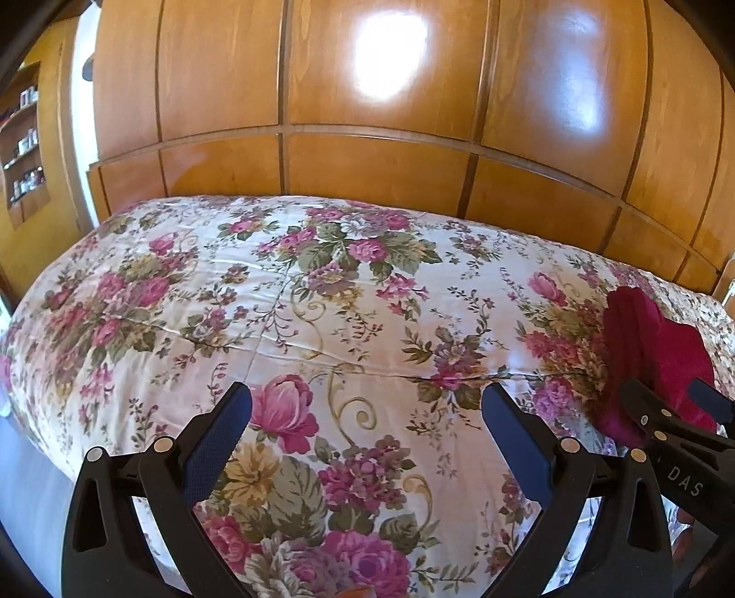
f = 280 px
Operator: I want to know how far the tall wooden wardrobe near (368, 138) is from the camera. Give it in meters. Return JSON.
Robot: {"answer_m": 0.489}
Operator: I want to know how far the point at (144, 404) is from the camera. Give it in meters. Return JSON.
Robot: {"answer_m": 0.178}
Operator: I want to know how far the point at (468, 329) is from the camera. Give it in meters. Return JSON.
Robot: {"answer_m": 0.281}
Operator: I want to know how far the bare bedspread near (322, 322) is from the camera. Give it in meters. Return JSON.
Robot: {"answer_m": 0.282}
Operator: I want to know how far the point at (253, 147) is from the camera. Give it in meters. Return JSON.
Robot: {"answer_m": 0.523}
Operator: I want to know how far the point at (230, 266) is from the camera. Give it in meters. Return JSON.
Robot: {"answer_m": 0.341}
